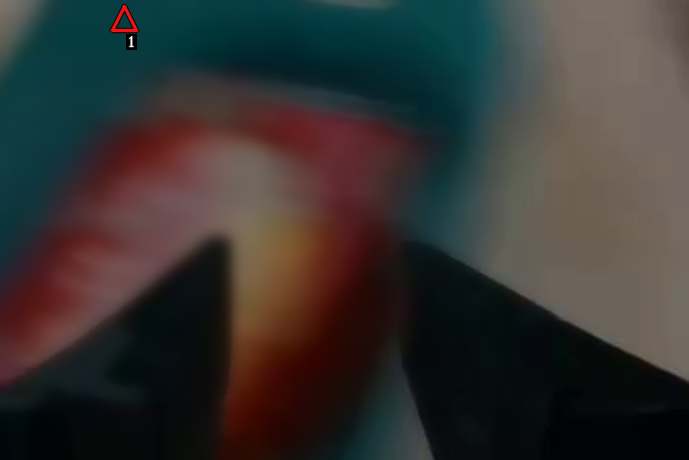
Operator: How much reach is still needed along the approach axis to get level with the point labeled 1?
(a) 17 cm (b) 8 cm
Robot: a
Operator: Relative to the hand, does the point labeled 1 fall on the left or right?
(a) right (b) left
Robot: b
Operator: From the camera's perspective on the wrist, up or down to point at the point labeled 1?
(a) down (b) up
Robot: b
